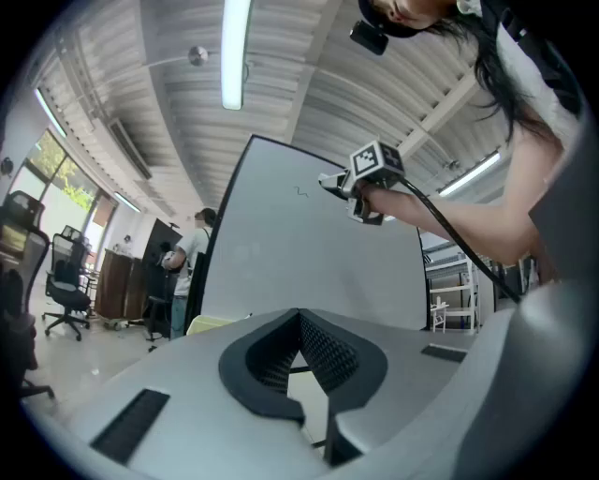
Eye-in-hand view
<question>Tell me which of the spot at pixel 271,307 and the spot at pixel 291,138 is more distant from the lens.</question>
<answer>the spot at pixel 291,138</answer>
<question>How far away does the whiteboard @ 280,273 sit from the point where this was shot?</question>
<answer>40.2 centimetres</answer>
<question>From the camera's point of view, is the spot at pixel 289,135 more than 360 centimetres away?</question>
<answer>no</answer>
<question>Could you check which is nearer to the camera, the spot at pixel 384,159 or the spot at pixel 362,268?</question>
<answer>the spot at pixel 384,159</answer>
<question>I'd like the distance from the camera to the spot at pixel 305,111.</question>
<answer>128.6 centimetres</answer>
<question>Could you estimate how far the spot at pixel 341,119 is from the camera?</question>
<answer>137.4 centimetres</answer>
